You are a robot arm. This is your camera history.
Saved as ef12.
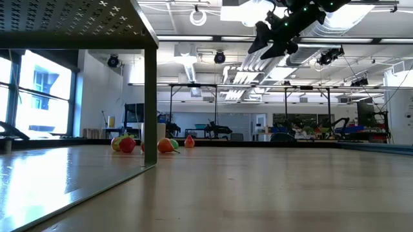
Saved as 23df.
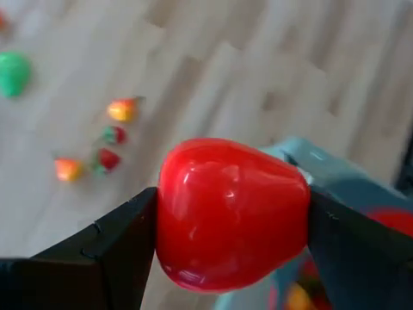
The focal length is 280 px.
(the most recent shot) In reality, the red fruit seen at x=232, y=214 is 5.0 cm wide.
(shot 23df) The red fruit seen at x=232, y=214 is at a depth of 8.6 cm.
